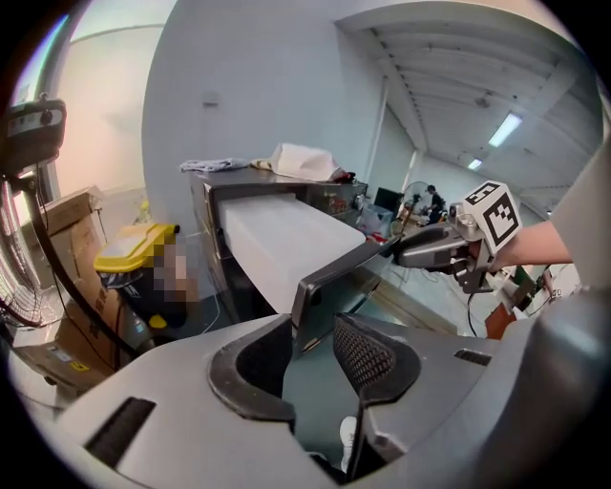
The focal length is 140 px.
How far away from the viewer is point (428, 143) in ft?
10.11

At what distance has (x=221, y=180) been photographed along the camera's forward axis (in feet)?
0.81

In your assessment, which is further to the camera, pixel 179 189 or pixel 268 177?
pixel 179 189

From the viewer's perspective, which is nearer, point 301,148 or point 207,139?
point 301,148

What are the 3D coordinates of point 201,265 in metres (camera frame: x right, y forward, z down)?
(-0.673, 0.788, 0.137)

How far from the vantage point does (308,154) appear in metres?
0.34

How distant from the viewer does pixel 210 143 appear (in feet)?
2.12

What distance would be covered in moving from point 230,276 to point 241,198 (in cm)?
16.9

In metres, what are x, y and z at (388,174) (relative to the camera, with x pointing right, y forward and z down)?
(1.767, 2.824, -1.543)

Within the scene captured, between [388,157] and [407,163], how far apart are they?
170.8 cm

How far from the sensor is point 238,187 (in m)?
0.23

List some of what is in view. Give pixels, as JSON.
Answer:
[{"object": "yellow-lidded bin", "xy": [133, 249]}]

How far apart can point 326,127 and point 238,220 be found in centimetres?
140.6

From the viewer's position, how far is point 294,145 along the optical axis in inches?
13.74

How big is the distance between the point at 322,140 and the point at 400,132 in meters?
2.77

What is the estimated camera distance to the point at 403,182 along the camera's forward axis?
3924 millimetres

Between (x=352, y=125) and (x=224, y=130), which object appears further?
(x=352, y=125)

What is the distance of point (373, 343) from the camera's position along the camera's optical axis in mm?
63
